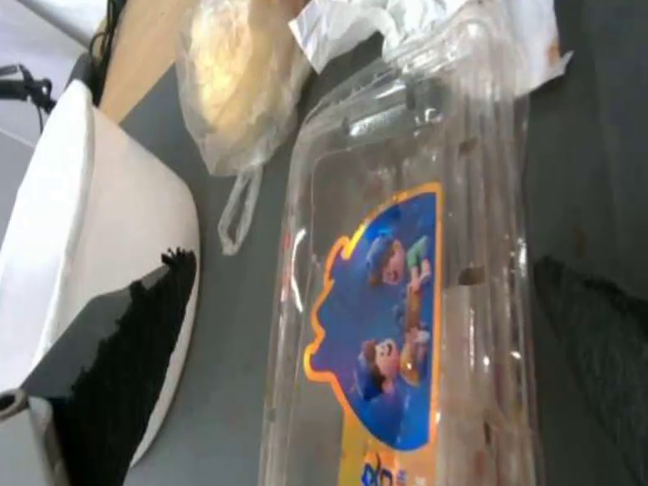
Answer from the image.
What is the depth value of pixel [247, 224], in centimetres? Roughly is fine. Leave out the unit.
27
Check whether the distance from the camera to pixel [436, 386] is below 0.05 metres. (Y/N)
N.
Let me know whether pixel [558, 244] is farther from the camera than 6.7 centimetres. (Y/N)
Y.
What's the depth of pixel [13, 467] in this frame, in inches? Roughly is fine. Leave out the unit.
3
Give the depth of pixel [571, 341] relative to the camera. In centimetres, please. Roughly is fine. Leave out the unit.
10
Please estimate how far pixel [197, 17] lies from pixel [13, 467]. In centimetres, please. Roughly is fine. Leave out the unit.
24
